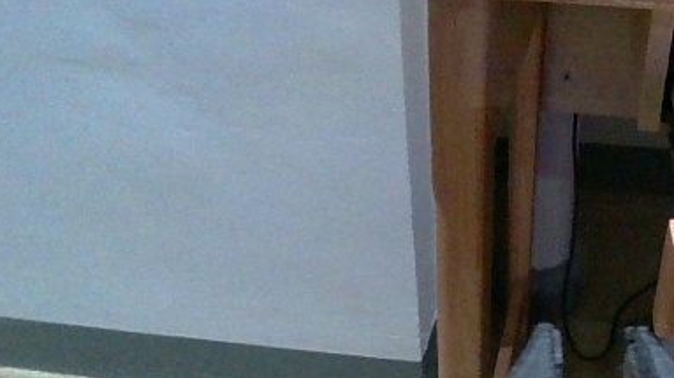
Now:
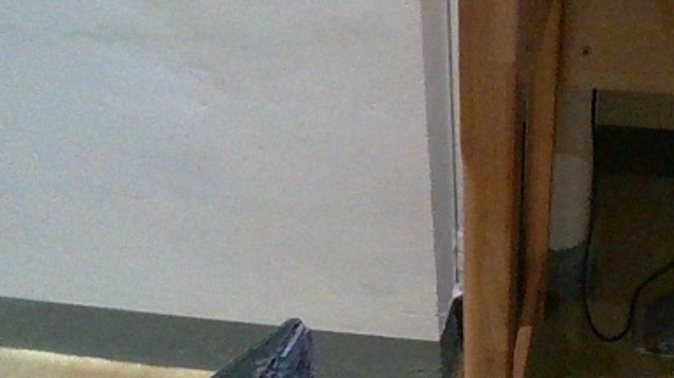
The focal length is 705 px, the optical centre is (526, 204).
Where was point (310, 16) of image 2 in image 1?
[293, 46]
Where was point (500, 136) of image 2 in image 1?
[470, 177]
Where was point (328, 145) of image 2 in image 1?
[311, 170]
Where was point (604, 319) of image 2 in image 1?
[585, 338]
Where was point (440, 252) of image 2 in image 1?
[422, 275]
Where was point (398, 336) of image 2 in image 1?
[381, 357]
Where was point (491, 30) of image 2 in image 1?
[460, 78]
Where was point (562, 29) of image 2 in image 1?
[543, 55]
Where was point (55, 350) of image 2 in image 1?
[40, 368]
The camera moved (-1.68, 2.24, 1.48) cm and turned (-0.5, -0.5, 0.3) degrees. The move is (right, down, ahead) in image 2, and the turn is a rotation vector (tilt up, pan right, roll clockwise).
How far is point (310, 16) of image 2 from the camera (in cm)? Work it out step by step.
Match in image 1: (293, 46)
Lens distortion: small
Without the rotation = (293, 46) rotated by (0.5, 0.5, -0.3) degrees = (299, 41)
Shift in y = 41 - 16 = 25 px
Pixels from centre = 41 - 204 = -163 px
Depth = (focal length * move down - pixels from centre * move ahead) / shift = (705 * 2.24 - (-163) * 1.48) / 25 = (1579.2 - (-241.24)) / 25 = 1820.44 / 25 = 72.8 cm
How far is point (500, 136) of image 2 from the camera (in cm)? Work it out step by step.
Match in image 1: (470, 177)
Lens distortion: small
Without the rotation = (470, 177) rotated by (0.5, 0.5, -0.3) degrees = (476, 171)
Shift in y = 171 - 136 = 35 px
Pixels from centre = 171 - 204 = -33 px
Depth = (focal length * move down - pixels from centre * move ahead) / shift = (705 * 2.24 - (-33) * 1.48) / 35 = (1579.2 - (-48.84)) / 35 = 1628.04 / 35 = 46.5 cm
